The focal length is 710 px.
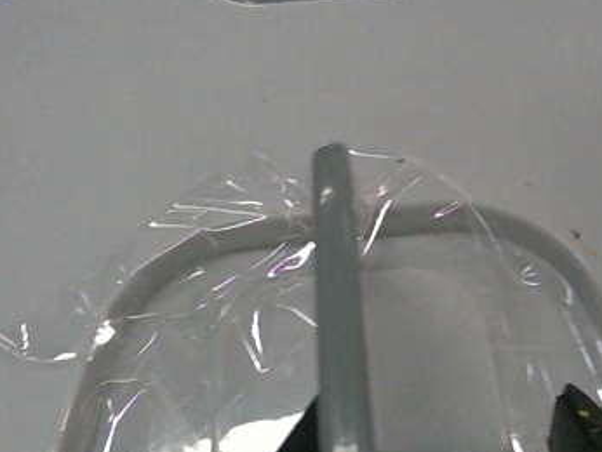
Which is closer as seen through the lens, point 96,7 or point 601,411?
point 601,411

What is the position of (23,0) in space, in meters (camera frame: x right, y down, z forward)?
(-0.074, -0.061, 0.201)

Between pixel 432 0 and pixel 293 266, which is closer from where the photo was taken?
pixel 293 266

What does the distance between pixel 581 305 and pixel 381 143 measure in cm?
5.5

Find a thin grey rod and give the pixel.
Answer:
[341,348]

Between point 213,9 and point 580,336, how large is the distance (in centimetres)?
12.4

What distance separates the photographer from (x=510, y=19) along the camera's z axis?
17.1cm

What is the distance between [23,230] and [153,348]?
0.043 metres

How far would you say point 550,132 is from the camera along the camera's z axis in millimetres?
147

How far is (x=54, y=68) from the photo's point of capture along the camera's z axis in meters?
0.182

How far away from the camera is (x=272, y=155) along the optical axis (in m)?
0.152

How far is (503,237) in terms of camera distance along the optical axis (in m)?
0.132

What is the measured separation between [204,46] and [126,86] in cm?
2.1

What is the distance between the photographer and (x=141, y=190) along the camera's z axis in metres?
0.152

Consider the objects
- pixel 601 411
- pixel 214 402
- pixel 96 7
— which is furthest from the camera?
pixel 96 7

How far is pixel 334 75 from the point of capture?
165 millimetres

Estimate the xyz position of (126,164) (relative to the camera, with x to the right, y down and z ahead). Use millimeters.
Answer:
(-37, -13, 158)

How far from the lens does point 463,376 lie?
115mm
